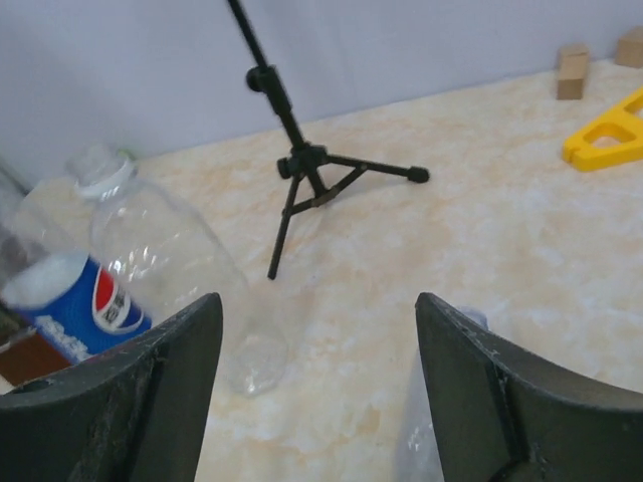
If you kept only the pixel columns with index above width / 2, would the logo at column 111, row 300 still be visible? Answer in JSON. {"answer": "no"}
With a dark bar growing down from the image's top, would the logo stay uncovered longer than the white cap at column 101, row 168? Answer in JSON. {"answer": "yes"}
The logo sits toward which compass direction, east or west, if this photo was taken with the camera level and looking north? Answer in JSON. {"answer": "west"}
